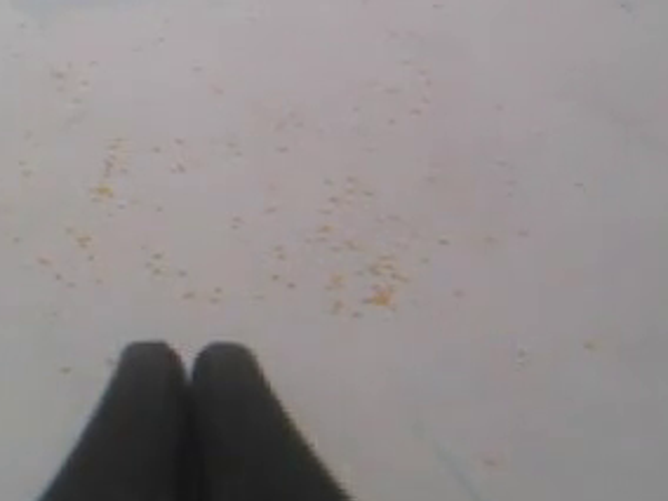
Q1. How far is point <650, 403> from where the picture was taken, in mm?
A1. Approximately 300 mm.

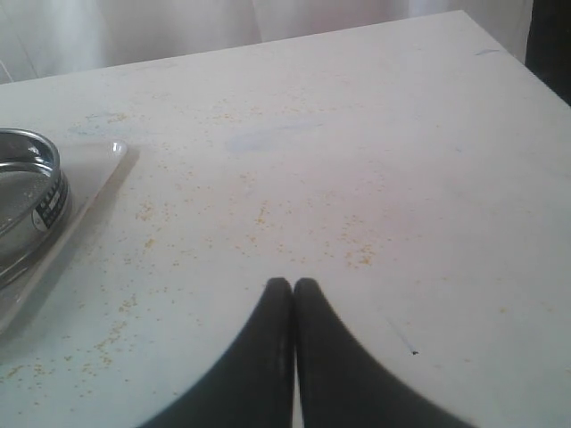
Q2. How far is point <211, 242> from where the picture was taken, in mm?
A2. Approximately 355 mm.

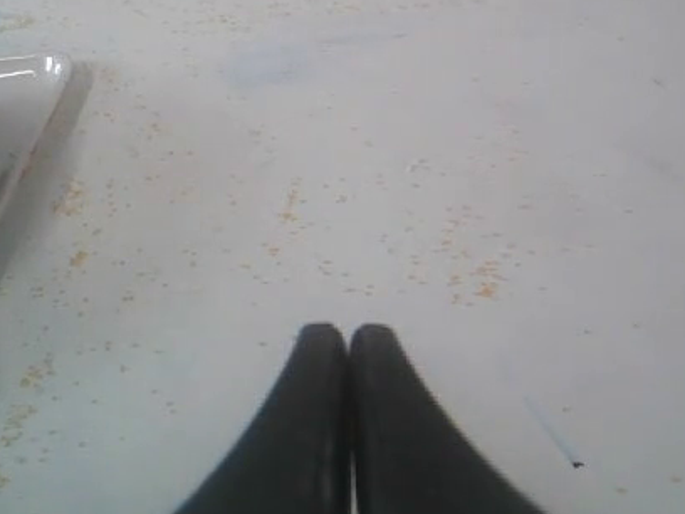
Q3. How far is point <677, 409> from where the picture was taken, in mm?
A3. Approximately 277 mm.

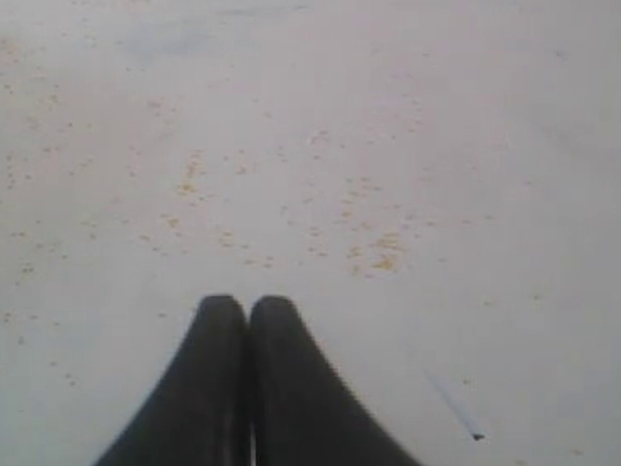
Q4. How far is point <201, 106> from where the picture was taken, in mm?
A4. Approximately 403 mm.

